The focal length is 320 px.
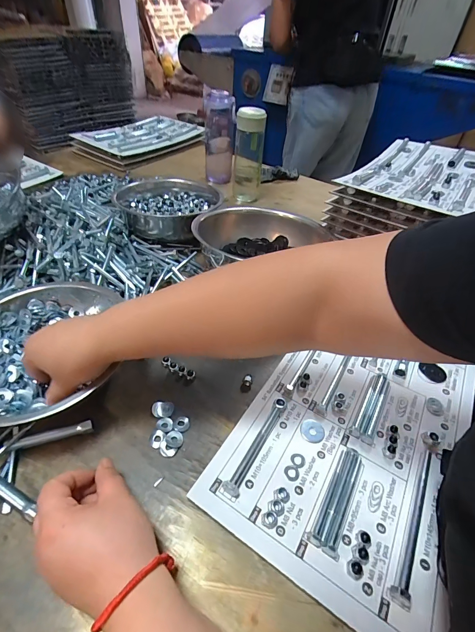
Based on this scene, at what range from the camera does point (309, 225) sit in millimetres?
621

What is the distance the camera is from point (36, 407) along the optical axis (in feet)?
1.136

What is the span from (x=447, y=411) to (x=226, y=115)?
82.9 cm

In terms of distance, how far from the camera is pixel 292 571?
0.279 metres

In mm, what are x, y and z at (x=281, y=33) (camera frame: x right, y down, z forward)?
(181, -1169, 1308)

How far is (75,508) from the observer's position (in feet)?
0.822

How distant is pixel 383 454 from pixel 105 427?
1.063ft

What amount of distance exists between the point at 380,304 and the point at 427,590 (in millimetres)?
259

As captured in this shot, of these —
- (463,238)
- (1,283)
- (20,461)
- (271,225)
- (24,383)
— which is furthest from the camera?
(271,225)

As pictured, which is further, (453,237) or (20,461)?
(20,461)

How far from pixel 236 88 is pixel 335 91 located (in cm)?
95.4

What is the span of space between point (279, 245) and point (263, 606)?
53.4 cm

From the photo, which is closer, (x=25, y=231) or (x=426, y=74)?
(x=25, y=231)

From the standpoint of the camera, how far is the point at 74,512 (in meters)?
0.247

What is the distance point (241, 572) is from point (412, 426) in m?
0.256

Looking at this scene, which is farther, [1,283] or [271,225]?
[271,225]

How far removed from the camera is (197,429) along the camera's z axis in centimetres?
37.5

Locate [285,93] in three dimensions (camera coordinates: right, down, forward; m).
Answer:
(0.255, -1.196, 1.696)

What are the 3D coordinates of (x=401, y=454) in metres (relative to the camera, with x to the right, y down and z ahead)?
(0.189, 0.160, 0.364)

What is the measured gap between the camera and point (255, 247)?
64.4 cm

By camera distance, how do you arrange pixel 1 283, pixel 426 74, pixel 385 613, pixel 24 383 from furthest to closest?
1. pixel 426 74
2. pixel 1 283
3. pixel 24 383
4. pixel 385 613

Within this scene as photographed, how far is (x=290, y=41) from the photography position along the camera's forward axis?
52.71 inches

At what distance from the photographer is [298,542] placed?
0.968 ft
